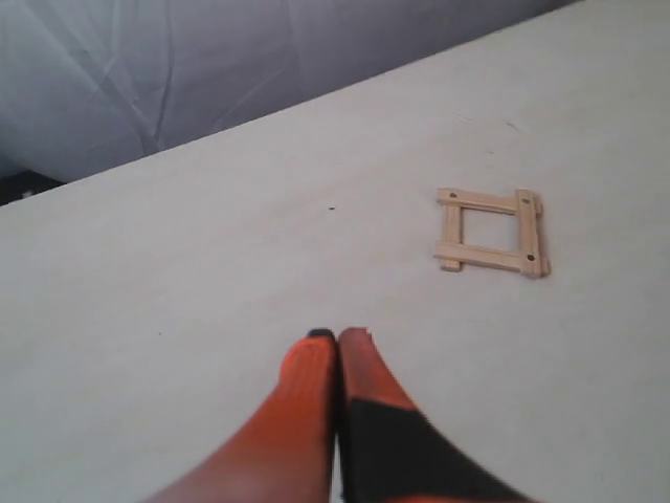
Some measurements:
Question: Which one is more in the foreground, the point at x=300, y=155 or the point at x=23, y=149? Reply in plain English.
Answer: The point at x=300, y=155 is in front.

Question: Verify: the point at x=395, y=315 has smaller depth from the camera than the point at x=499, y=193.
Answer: Yes

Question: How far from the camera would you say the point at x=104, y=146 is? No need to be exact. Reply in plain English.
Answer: Its depth is about 79 centimetres.

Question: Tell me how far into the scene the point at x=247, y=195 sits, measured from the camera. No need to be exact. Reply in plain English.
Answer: Around 61 centimetres.

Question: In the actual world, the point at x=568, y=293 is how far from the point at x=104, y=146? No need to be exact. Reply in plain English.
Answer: Close to 67 centimetres.

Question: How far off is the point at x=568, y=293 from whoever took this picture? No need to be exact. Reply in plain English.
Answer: Depth: 49 centimetres.

